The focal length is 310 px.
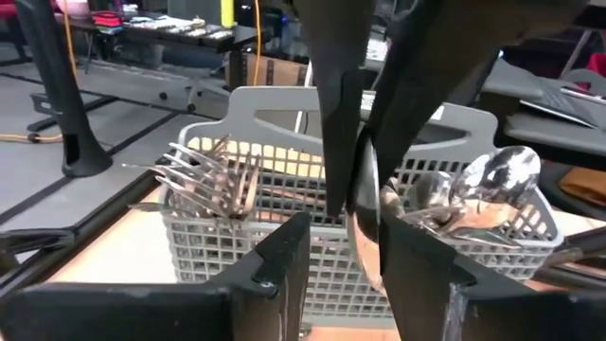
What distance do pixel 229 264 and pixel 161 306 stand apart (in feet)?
0.700

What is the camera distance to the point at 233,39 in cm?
160.5

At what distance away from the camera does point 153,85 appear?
9.273 feet

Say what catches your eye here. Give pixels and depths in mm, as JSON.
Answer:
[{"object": "spoon", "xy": [365, 223], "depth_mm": 99}]

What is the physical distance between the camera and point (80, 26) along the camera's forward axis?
156.7 cm

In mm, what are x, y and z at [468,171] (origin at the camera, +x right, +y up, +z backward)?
(113, 1, -213)

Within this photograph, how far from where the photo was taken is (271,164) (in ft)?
0.974

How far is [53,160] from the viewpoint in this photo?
1808 millimetres

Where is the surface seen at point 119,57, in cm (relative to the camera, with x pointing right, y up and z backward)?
(-189.8, 118.6, -310.0)

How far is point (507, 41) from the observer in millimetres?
72

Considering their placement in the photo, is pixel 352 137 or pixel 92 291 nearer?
pixel 92 291

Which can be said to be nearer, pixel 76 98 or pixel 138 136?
pixel 76 98

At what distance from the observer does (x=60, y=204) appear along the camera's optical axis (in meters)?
1.526

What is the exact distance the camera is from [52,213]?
4.818ft

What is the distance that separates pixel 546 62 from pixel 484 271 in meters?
3.148

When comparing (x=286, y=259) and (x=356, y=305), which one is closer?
(x=286, y=259)

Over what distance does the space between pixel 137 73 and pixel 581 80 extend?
10.951 feet

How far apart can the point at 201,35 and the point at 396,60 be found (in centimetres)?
166.3
